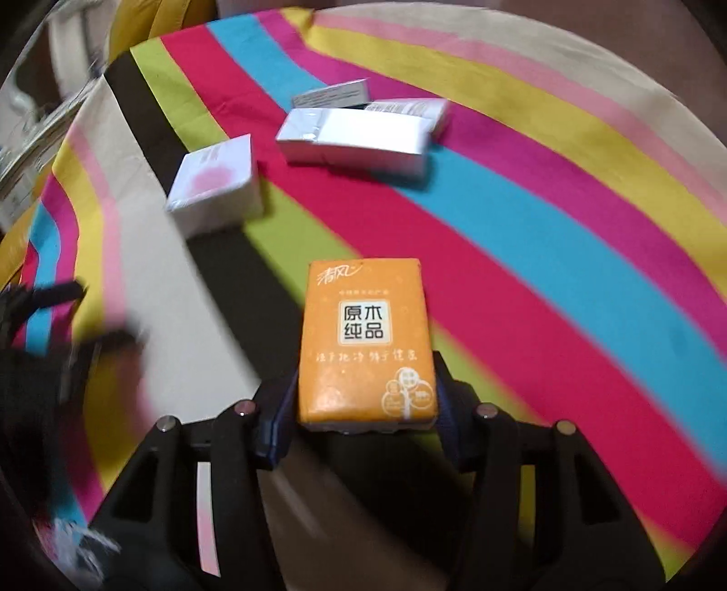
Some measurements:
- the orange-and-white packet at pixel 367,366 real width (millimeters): 48
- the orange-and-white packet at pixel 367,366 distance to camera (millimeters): 94
